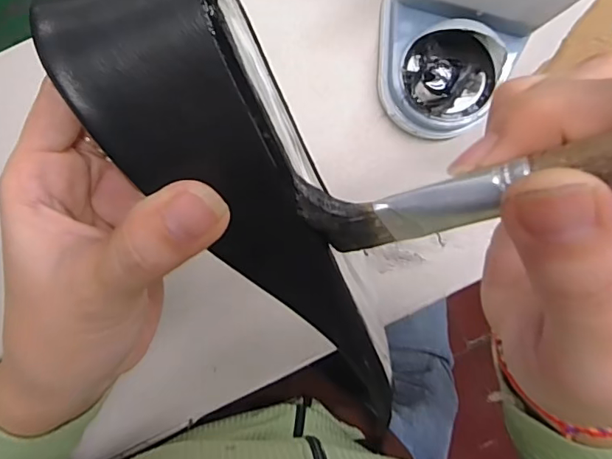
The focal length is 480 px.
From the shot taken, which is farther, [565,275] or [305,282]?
[305,282]

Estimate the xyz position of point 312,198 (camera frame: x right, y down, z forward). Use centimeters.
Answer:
(0.0, -0.9, 13.7)

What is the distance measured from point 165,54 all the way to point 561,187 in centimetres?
9.2

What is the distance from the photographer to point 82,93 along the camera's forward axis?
11.0cm

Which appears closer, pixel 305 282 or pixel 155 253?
pixel 155 253

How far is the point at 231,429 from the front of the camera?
0.338 m

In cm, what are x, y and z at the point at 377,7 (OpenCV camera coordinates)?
(5.1, -16.9, 35.7)

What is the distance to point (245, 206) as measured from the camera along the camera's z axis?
13.8 cm

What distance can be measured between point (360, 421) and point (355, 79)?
27.6 cm

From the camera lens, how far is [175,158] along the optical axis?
125 mm

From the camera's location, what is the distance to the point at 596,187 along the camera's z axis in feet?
0.347

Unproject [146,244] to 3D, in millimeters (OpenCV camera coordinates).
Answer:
(-43, 3, 124)

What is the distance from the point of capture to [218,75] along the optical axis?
11.5 cm

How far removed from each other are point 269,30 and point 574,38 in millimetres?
225

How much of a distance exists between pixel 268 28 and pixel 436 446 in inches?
15.79

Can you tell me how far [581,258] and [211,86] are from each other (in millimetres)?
90

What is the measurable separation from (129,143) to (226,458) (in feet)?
0.636

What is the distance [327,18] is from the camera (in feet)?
1.175

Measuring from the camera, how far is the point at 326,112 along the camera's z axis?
1.184ft

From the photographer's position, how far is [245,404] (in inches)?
14.52
